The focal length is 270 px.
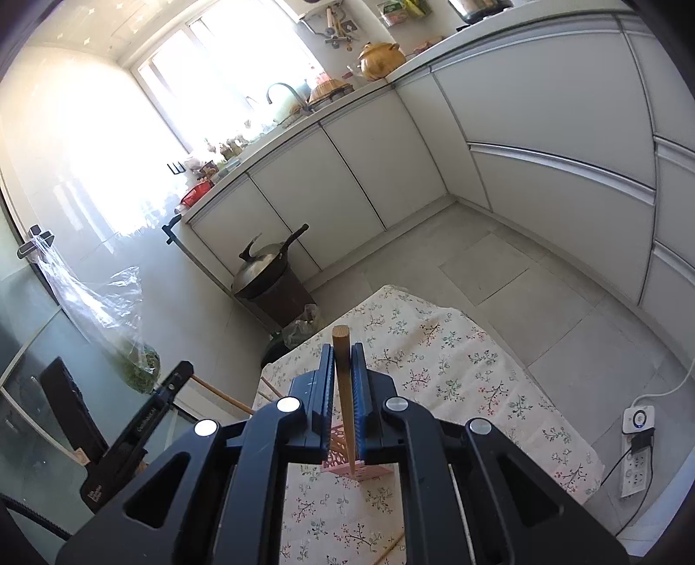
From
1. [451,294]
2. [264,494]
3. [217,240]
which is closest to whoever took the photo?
[264,494]

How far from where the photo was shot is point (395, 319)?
23.88 inches

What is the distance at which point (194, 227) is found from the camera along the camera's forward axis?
3.895 ft

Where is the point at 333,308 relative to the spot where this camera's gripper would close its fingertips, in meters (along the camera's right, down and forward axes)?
(-0.050, 0.064, 1.164)

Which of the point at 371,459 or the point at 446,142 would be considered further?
the point at 446,142

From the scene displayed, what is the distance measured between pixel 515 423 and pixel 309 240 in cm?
120.6

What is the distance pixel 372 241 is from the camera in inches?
55.56

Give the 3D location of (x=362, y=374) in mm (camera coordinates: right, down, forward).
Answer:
(7, 33, 99)

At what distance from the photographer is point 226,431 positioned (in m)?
0.071

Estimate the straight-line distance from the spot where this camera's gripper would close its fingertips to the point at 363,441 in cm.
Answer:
6.0

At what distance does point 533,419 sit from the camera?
285 millimetres

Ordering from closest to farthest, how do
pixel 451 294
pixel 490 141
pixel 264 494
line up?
1. pixel 264 494
2. pixel 490 141
3. pixel 451 294

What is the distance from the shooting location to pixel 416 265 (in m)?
1.180

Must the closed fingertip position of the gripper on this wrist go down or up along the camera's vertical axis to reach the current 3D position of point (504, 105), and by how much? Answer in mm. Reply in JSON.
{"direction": "up", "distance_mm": 527}

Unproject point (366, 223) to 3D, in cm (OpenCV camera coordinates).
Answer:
(11.9, -33.0, 134.6)

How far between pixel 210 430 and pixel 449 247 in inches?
47.76

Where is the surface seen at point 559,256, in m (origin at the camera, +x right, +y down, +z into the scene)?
(0.772, -0.110, 0.724)

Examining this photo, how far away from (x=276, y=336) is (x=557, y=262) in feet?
3.926

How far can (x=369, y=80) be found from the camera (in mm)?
1003

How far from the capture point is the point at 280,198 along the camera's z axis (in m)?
1.203

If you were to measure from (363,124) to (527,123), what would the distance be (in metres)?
0.792

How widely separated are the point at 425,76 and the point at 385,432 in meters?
1.081

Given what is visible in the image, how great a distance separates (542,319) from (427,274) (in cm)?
53.8

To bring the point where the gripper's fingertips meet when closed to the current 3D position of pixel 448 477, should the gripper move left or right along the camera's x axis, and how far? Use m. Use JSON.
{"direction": "right", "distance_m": 0.024}

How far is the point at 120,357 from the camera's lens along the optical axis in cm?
34.8

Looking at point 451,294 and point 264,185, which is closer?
point 451,294
